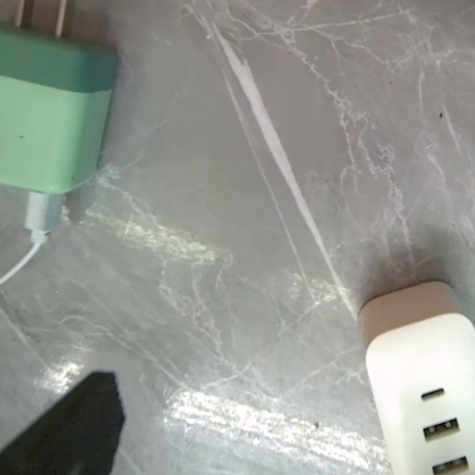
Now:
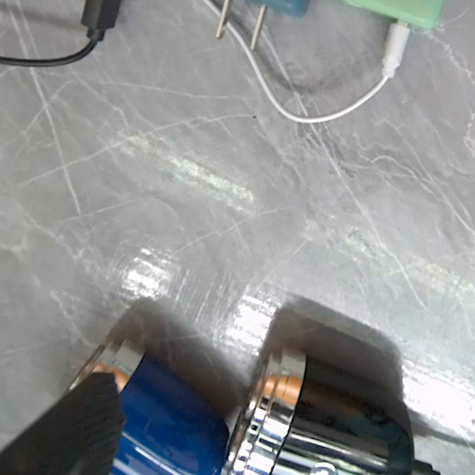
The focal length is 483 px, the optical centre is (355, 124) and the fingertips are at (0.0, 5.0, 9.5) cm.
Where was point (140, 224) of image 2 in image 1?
out of view
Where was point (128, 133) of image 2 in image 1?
out of view
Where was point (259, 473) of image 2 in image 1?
out of view
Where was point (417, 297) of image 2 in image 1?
[132, 463]
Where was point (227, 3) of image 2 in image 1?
out of view
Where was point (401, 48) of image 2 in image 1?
[39, 215]
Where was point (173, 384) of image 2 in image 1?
out of view
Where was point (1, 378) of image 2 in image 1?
out of view
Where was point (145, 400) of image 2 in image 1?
out of view
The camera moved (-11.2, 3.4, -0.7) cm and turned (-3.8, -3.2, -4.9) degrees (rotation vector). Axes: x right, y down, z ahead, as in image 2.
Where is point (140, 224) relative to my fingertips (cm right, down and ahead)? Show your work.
Match in image 1: out of view, so can't triangulate
Depth by eye ≈ 20.0 cm
Right of the camera ≈ -8.9 cm
Down from the camera ≈ 3.9 cm
From the fingertips = (right, down, depth) - fingertips = (-8.9, 3.9, 20.0) - (0.0, 5.0, 9.5) = (-8.9, -1.1, 10.5) cm
Would closing now pinch that exact spot? no
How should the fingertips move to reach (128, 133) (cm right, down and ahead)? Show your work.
Match in image 1: out of view, so can't triangulate
Depth by eye ≈ 19.4 cm
Right of the camera = (x - centre x) × depth / focal length = (128 - 355) × 19.4 / 483 = -9.1 cm
Down from the camera = (y - centre y) × depth / focal length = (133 - 124) × 19.4 / 483 = 0.4 cm
From the fingertips = (right, down, depth) - fingertips = (-9.1, 0.4, 19.4) - (0.0, 5.0, 9.5) = (-9.1, -4.6, 9.9) cm
Would closing now pinch that exact spot? no
